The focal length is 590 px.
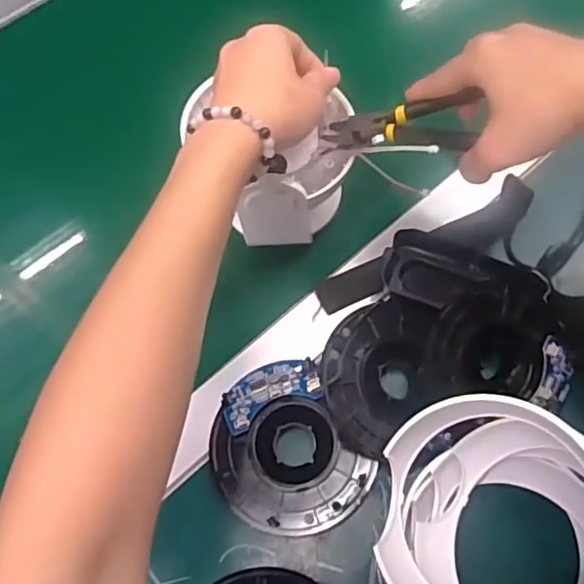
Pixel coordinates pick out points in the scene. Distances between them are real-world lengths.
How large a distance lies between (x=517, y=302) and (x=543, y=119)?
13.8cm

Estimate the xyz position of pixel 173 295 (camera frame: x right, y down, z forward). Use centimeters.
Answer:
(-5.0, 0.1, 25.6)

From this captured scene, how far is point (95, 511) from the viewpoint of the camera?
21.4 centimetres

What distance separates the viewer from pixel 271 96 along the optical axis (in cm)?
30.8

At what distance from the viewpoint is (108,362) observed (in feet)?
0.782

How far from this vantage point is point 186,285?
0.865ft

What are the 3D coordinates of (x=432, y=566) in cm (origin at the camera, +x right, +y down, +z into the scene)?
(7.8, 15.1, 32.3)

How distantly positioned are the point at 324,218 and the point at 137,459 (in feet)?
0.886

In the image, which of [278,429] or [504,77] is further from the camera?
[278,429]

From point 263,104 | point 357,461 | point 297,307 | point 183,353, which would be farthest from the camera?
point 297,307

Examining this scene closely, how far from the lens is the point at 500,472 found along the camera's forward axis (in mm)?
367

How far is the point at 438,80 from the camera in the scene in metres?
0.342

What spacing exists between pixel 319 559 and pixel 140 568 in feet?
0.503

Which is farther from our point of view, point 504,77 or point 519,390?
point 519,390

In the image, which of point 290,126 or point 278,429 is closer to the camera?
point 290,126

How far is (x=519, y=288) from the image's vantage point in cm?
38.2

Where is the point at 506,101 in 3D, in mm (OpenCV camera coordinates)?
(106, -94, 286)

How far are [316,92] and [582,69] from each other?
142 mm

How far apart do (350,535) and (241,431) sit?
91 millimetres

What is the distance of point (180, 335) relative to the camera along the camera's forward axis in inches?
10.21

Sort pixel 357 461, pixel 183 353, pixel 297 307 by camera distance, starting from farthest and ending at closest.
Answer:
1. pixel 297 307
2. pixel 357 461
3. pixel 183 353

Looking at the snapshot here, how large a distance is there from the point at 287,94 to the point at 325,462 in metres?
0.219

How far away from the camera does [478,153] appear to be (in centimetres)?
29.9
